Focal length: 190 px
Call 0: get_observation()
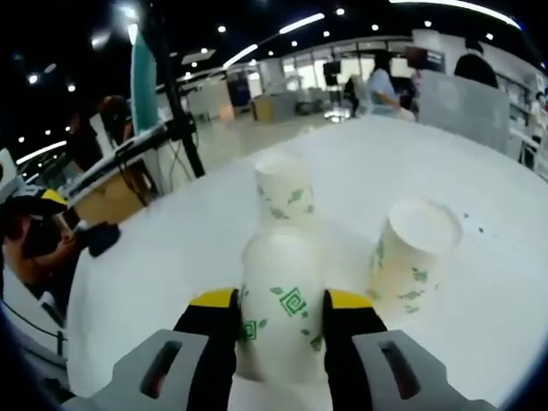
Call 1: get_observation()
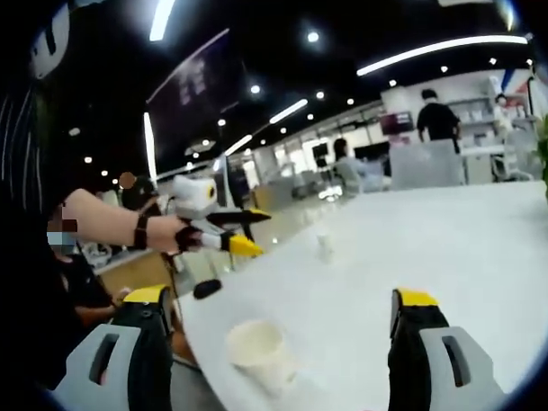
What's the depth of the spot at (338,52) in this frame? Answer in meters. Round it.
It's 2.4 m away.

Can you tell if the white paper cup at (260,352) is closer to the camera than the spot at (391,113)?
Yes.

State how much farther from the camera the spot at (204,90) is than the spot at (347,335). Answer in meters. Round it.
About 0.3 m further away.

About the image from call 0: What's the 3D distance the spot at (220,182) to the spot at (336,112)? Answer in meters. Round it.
Looks like 4.5 m.

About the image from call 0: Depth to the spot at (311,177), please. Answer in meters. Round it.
Close to 0.3 m.

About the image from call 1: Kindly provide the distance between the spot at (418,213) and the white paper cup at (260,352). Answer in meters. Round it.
It comes to 0.7 m.

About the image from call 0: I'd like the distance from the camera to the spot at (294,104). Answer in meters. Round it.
Estimated at 4.2 m.

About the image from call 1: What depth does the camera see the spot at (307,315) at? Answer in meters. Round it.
About 0.3 m from the camera.

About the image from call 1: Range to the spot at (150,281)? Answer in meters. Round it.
That's 1.5 m.

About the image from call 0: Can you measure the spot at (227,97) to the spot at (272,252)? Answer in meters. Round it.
Close to 5.5 m.

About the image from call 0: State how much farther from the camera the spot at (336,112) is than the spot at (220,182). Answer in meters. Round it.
3.6 m more distance.

